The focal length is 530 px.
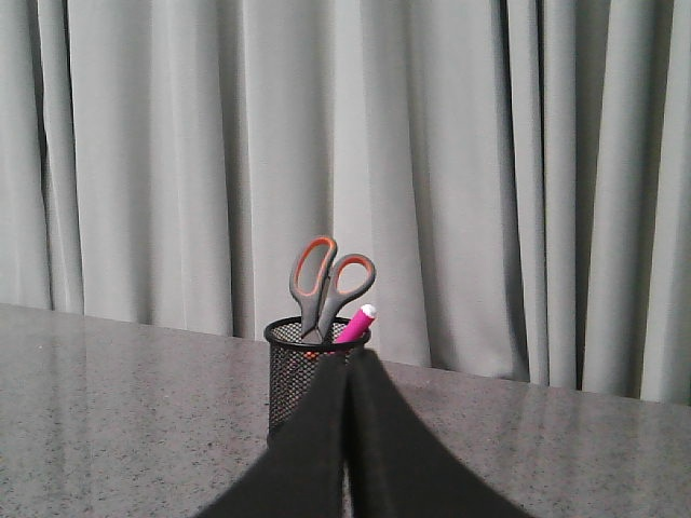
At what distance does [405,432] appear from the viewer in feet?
0.260

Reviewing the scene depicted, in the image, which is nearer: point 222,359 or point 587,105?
point 587,105

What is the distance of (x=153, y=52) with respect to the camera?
0.784 metres

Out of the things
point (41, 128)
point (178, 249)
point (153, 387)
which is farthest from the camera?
point (41, 128)

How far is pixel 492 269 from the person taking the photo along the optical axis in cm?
62.5

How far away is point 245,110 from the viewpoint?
2.390 ft

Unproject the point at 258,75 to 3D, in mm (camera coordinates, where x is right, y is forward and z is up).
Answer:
(-116, 679, 221)

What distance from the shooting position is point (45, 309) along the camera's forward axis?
0.886m

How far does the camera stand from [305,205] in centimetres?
71.2

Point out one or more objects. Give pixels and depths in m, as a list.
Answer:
- bin [294, 378]: 0.416 m

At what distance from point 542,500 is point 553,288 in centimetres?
26.7

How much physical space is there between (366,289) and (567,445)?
219 millimetres

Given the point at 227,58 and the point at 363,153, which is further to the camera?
the point at 227,58

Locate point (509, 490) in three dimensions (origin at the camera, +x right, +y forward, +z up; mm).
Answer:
(116, 388, -177)

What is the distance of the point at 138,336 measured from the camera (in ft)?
2.438

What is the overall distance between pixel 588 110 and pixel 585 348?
0.870 feet

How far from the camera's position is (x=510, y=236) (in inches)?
23.95

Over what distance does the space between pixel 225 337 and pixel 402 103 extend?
0.400m
